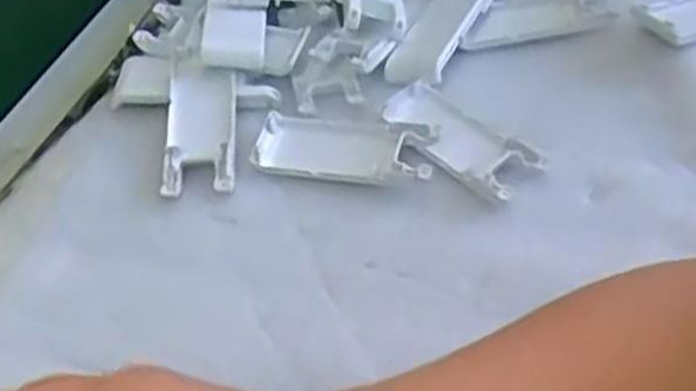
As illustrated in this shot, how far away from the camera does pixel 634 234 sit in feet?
1.524

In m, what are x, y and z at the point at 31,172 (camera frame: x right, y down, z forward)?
(-0.182, -0.014, 0.545)

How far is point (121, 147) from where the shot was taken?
1.789 feet

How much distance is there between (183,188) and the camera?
0.517m

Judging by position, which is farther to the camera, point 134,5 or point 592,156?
point 134,5

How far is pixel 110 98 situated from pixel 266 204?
135mm

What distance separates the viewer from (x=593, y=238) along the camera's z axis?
0.464 m

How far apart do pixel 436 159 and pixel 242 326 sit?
138 mm

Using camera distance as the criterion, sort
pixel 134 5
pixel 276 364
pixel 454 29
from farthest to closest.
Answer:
pixel 134 5
pixel 454 29
pixel 276 364

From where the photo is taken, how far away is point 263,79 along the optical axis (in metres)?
0.569

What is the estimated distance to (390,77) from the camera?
568mm

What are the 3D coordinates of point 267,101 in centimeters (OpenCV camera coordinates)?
(-4.9, -5.7, 56.2)

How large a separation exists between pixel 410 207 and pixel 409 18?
0.159 m

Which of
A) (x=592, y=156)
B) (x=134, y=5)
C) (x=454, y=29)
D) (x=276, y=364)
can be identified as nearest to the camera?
(x=276, y=364)

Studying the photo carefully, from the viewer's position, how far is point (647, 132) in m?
0.502

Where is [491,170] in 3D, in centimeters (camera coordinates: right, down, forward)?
(7.7, -1.4, 49.1)

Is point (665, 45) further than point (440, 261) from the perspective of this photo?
Yes

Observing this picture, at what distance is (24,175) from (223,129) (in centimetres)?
11.8

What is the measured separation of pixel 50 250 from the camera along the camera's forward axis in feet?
1.653

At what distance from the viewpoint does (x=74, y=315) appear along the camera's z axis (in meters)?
0.479

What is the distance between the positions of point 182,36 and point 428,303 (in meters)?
0.244

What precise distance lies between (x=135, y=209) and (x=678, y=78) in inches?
12.41
